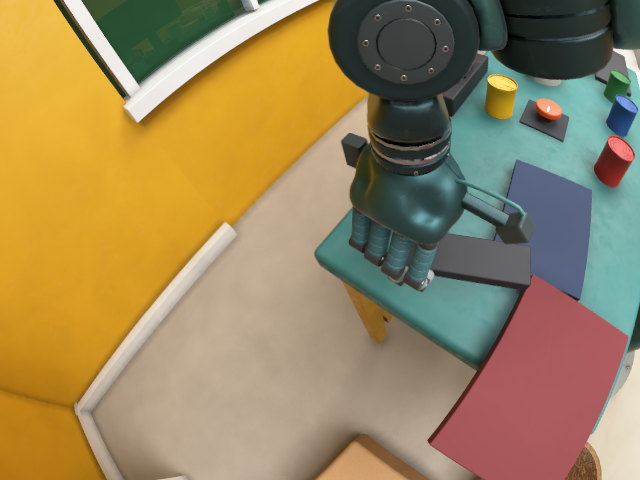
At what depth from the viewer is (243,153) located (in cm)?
141.0

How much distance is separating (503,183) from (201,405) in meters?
1.354

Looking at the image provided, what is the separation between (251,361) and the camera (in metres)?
1.177

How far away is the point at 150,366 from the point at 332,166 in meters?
1.443

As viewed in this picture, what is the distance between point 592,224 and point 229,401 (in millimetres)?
1327

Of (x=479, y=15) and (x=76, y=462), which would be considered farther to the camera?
(x=76, y=462)

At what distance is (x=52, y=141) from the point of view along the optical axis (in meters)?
0.709

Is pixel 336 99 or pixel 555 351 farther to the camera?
pixel 336 99

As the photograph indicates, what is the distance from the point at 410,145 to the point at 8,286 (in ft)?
4.693

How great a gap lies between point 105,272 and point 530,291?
57.40 inches

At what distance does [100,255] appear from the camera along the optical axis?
3.455 feet

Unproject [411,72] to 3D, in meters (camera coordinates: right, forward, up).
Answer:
(0.043, 0.123, 0.079)

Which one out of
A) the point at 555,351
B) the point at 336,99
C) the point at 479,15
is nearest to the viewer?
the point at 479,15

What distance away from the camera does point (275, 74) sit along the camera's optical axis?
1297 millimetres

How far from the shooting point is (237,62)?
3.673 feet

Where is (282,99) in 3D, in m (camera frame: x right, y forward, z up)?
(-0.190, 1.412, 0.713)

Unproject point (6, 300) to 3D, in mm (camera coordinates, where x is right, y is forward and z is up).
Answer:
(-1277, 732, -247)

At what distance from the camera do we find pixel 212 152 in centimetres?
127.3

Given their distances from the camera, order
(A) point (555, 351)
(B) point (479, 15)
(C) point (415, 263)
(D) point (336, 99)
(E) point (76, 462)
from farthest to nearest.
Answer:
(D) point (336, 99)
(E) point (76, 462)
(A) point (555, 351)
(C) point (415, 263)
(B) point (479, 15)

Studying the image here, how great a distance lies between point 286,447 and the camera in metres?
0.958

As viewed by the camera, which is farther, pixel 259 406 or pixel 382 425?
pixel 259 406

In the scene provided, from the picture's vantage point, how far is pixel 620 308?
0.294 m

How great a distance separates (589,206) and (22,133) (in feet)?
4.888
